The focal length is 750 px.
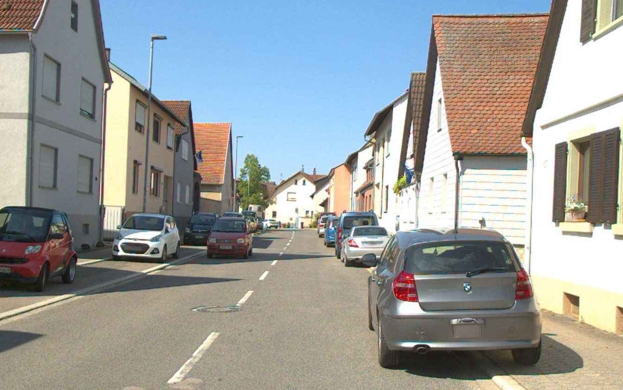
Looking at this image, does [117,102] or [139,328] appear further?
[117,102]

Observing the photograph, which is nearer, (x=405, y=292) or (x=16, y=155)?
(x=405, y=292)

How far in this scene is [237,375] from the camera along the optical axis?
24.7 feet

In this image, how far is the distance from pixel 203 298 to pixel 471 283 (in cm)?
812

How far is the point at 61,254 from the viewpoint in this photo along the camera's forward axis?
15518 millimetres

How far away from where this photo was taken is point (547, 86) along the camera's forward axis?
13664 mm

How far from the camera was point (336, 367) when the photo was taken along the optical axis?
791cm

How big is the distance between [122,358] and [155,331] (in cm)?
199

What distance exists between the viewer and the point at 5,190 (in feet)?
74.6

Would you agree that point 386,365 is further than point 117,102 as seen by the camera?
No

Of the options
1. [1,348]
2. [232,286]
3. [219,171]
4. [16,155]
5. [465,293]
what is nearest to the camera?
[465,293]

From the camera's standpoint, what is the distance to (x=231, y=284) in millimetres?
17536

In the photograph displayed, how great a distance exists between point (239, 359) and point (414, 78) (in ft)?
83.2

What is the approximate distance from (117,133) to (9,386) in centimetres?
2965

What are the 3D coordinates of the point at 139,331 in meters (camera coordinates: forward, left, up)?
(10.27, 2.37, -1.79)

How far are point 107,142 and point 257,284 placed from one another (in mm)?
20135

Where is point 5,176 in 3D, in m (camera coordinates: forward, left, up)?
(22.79, 9.30, 0.51)

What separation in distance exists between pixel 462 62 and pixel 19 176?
550 inches

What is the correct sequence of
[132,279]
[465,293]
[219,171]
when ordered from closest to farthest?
[465,293]
[132,279]
[219,171]

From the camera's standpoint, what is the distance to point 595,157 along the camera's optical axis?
1137 cm

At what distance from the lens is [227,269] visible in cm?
2206

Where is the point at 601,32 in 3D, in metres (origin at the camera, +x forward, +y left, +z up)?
(11.22, -4.36, 2.32)

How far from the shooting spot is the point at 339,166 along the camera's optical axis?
260 feet
